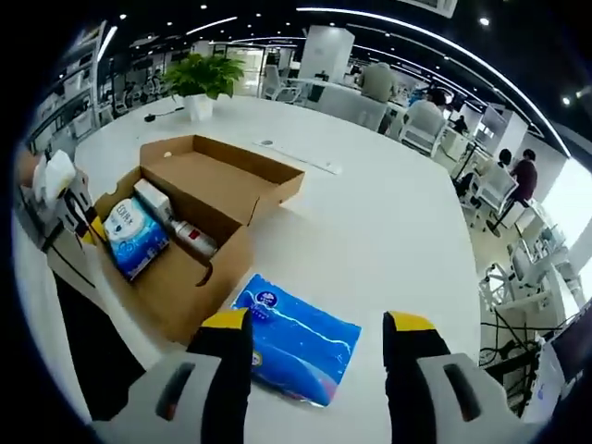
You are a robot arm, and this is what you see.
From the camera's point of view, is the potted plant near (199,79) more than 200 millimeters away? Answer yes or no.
yes
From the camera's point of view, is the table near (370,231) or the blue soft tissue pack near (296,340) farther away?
the table
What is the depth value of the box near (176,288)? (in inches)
8.8 inches
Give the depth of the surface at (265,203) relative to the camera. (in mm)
223 millimeters
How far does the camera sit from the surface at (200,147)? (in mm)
373 millimeters
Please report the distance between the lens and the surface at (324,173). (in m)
0.501 meters
